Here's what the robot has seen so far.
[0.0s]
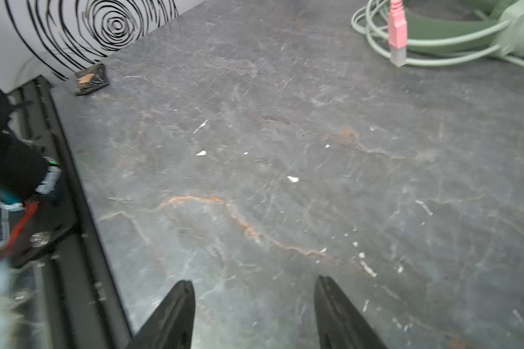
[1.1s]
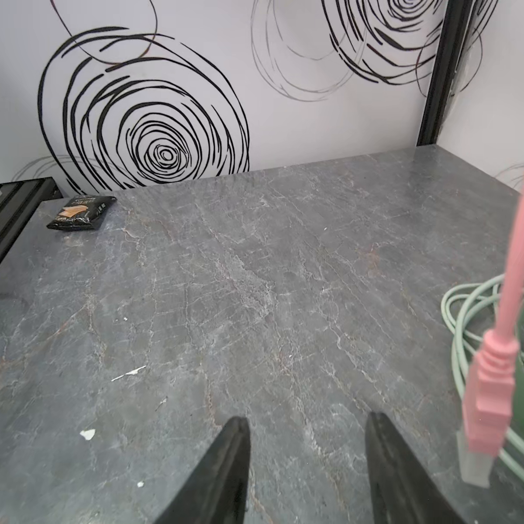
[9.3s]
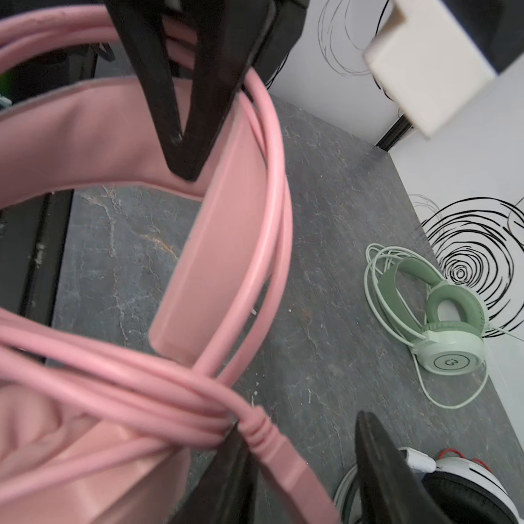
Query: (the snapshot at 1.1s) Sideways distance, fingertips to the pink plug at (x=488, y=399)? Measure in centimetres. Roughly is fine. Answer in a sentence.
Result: Centering the tool tip on the pink plug at (x=488, y=399) calls for a sideways translation of 5 cm to the right.
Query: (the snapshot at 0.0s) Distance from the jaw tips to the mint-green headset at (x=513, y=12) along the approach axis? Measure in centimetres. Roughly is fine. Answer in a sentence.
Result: The forward distance from the fingertips along the approach axis to the mint-green headset at (x=513, y=12) is 22 cm.
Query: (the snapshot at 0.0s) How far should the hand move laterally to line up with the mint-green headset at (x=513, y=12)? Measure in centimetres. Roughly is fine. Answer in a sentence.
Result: The lateral shift required before the jaws line up with the mint-green headset at (x=513, y=12) is 27 cm to the right.
